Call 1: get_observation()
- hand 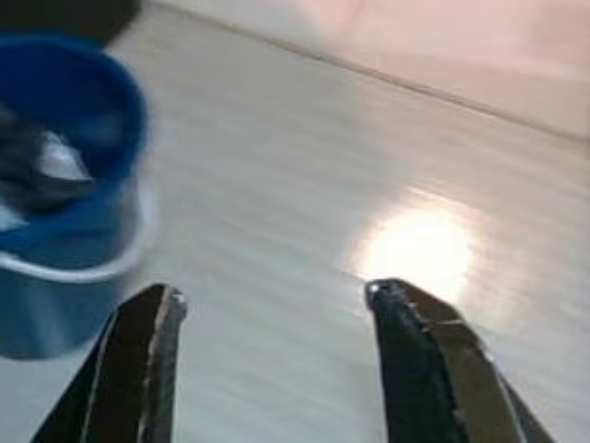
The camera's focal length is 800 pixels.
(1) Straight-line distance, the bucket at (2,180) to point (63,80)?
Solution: ~5.3 inches
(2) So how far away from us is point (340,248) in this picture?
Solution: ~40.3 inches
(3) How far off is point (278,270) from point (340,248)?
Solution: ~3.4 inches
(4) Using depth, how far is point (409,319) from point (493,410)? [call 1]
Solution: ~0.6 inches
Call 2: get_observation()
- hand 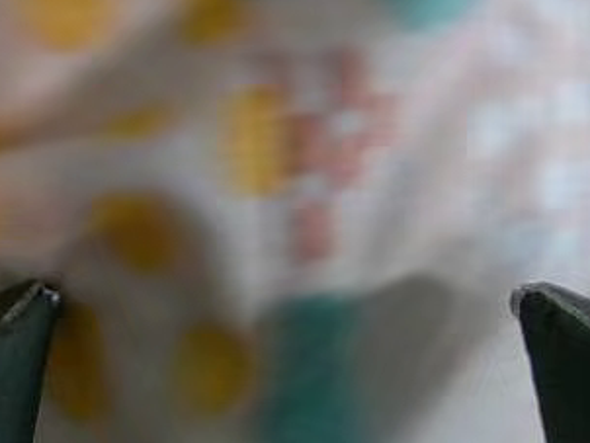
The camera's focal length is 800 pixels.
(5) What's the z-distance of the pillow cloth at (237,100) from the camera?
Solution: ~3.9 inches
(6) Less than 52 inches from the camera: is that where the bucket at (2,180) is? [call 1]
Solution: Yes
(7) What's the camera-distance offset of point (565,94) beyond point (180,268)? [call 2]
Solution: ~1.3 inches
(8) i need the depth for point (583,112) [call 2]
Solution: ~5.4 inches
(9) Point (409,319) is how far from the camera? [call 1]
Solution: ~3.6 inches
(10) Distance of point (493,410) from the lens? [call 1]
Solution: ~3.2 inches
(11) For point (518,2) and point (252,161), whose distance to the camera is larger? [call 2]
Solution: Point (518,2)
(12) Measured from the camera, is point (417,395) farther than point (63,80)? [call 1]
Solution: No
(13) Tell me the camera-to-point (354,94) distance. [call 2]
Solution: ~4.2 inches
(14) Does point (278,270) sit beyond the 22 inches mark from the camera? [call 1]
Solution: Yes
